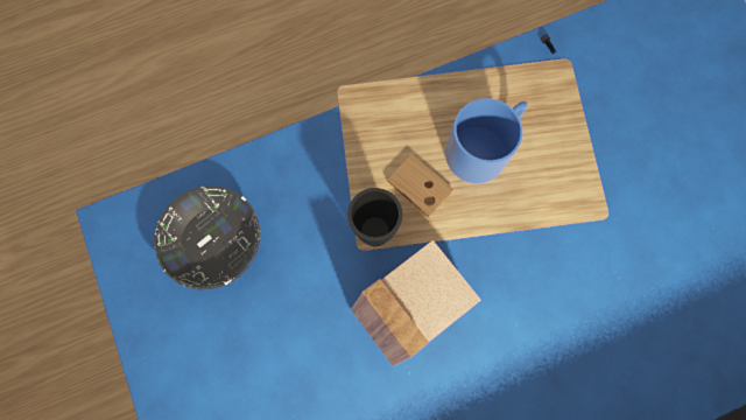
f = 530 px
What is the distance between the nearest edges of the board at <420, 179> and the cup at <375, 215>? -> 3.9 centimetres.
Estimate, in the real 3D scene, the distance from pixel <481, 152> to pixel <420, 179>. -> 9.9 centimetres.
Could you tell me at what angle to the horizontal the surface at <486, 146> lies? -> 0°.
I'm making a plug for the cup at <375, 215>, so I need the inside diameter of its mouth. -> 5.7 centimetres.
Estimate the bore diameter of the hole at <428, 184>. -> 1.3 centimetres.
